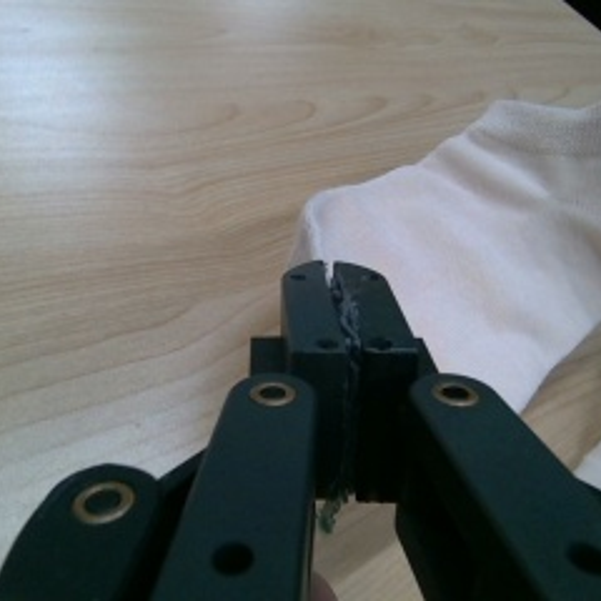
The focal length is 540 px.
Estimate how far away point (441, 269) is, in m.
0.18
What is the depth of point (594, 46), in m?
0.47
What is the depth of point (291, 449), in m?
0.06
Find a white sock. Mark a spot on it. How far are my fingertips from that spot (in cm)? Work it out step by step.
Where the fingertips would meet: pixel (324, 331), depth ≈ 11.2 cm
White sock: pixel (527, 231), depth ≈ 18.7 cm
Ahead = object depth - fingertip depth = 18.7 - 11.2 = 7.5 cm
Right of the fingertips ≈ 7.7 cm
Down from the fingertips ≈ -3.0 cm
Distance = √(ahead² + right² + down²) = √(7.5² + 7.7² + (-3.0)²) = 11.2 cm
